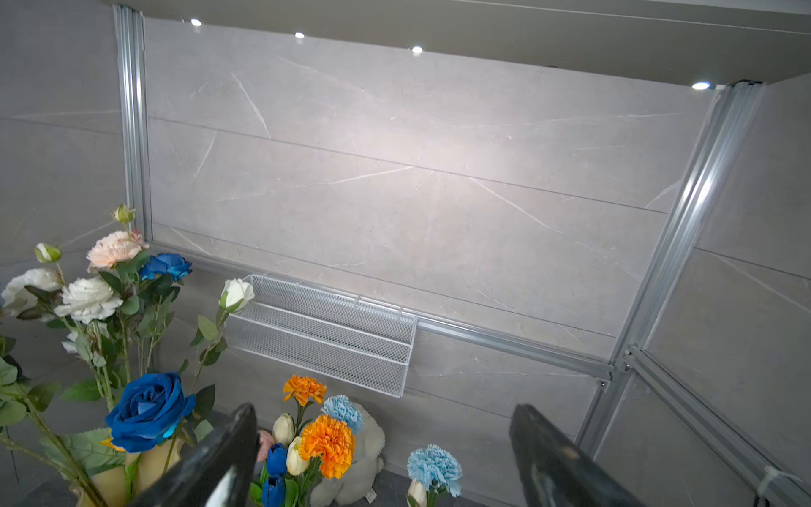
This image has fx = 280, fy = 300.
- How far sideways, vertically and forward or back is the pale blue carnation seen at (432, 463) from the tool tip?
- Roughly 5.5 centimeters to the right, 31.8 centimeters down and 16.2 centimeters forward.
- what correction lines the end effector up with the blue tulip seen at (277, 455)? horizontal and vertical
- Jog 16.5 centimeters to the left and 33.7 centimeters down.
- Which side of the fingers is the blue rose seen at (153, 407) on, and how far over?
- Something like 23.5 centimeters to the left.
- Suppose you drive the end effector forward by 6 centimeters. Would you still come up short of the blue rose seen at (153, 407)? (Y/N)
- Y
